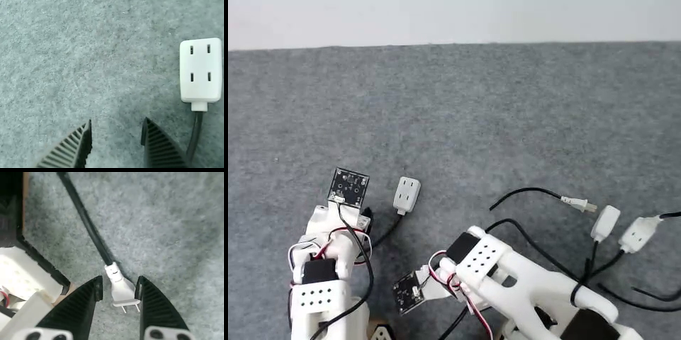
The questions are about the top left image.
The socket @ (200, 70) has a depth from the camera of 143 millimetres.
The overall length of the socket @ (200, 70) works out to 56 millimetres.
